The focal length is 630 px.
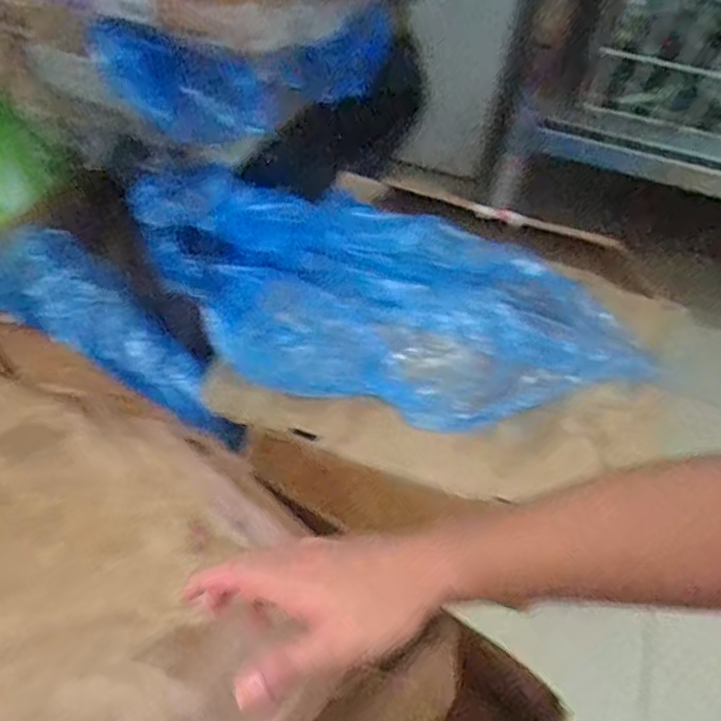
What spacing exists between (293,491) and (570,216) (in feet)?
2.624

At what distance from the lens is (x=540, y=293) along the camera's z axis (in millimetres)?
925

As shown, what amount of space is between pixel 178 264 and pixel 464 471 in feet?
1.504

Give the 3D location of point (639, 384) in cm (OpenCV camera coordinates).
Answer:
(38.4, 3.3, 86.9)

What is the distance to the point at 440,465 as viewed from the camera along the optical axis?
78.0 cm

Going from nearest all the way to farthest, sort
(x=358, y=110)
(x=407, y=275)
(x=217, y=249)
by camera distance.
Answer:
(x=217, y=249) < (x=407, y=275) < (x=358, y=110)

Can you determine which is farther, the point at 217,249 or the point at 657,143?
the point at 657,143

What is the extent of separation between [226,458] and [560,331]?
510 mm

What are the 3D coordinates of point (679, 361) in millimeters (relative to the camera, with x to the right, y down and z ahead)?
(531, 2, 1049)

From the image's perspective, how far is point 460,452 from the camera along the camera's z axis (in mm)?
791

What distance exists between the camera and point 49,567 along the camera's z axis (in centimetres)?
60.5

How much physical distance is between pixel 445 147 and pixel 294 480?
0.812 m

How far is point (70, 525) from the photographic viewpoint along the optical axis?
0.633m

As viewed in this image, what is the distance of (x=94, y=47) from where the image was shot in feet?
2.366

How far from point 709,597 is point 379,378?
535 mm

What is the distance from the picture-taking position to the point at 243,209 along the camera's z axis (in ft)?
2.779

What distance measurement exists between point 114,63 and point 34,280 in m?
0.274

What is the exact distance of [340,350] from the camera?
0.863 m

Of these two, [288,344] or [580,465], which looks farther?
[288,344]

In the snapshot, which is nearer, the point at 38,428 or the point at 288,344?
the point at 38,428

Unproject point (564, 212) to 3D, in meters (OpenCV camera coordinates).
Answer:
(0.393, -0.285, 1.211)

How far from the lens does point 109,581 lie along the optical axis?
1.978 feet

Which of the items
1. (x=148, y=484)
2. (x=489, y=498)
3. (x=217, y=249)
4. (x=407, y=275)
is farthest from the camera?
(x=407, y=275)
